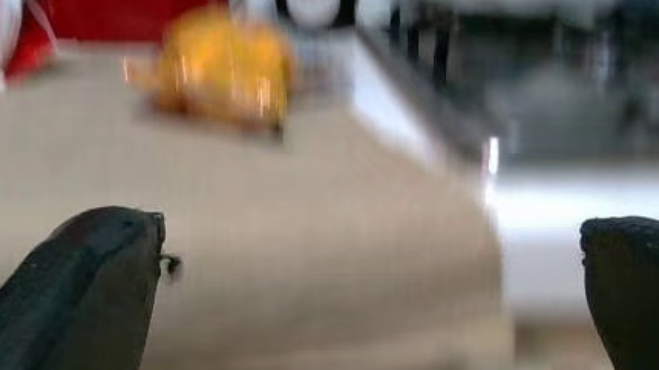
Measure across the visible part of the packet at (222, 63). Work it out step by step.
Physical span ≈ 6.9 cm
Opposite edges: (159, 51), (293, 78)
Apparent span = √((293 − 159)² + (78 − 51)²) = 137 px
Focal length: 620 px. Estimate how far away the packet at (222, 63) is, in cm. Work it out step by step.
Depth = focal length × physical span ÷ apparent span = 620 × 6.9 ÷ 137 = 31.2 cm
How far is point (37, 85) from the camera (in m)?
0.397
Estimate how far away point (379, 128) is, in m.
0.334
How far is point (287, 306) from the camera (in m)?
0.212
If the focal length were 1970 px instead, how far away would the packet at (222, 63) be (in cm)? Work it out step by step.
Depth = focal length × physical span ÷ apparent span = 1970 × 6.9 ÷ 137 = 99.2 cm
